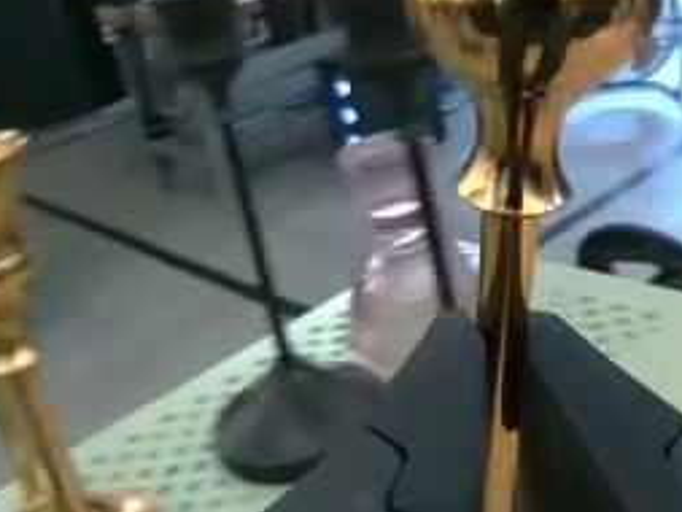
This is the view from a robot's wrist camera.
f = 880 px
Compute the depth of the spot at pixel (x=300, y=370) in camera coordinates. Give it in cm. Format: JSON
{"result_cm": 35.5}
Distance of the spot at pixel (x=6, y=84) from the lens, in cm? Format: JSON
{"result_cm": 424.0}
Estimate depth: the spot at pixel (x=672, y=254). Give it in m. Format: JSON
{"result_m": 0.689}
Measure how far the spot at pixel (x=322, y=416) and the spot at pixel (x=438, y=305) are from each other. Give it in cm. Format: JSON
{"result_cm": 7.0}
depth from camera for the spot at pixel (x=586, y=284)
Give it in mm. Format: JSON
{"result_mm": 411}
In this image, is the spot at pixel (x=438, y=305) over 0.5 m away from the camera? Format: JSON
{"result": false}
